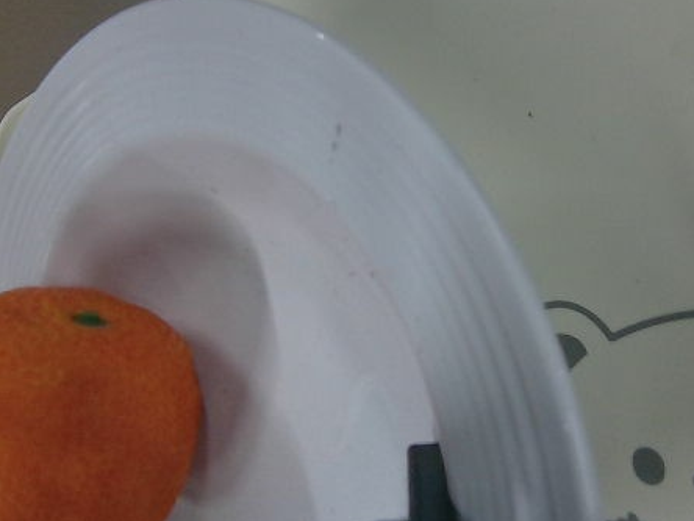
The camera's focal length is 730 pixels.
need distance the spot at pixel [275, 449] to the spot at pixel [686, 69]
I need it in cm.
15.5
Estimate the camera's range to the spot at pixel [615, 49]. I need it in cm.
20.4
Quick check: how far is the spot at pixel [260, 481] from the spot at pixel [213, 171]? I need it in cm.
8.8
